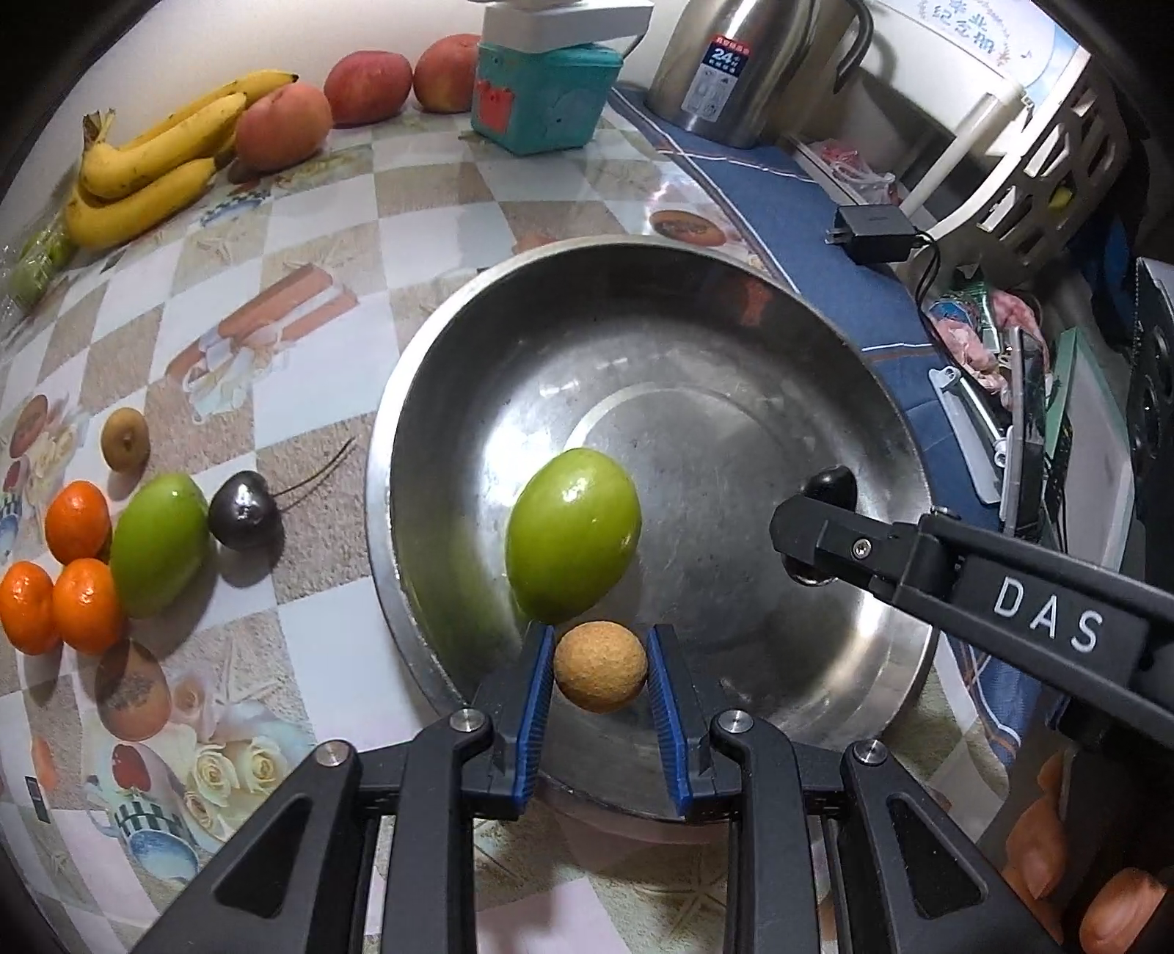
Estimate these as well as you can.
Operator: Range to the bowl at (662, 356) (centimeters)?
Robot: about 19.5 cm
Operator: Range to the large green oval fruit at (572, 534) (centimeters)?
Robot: about 12.3 cm
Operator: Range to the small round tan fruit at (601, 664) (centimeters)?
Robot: about 10.7 cm
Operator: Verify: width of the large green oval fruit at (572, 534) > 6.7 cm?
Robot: no
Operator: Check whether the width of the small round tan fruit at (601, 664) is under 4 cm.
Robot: yes
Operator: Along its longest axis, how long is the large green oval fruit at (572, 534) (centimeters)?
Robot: about 5.2 cm
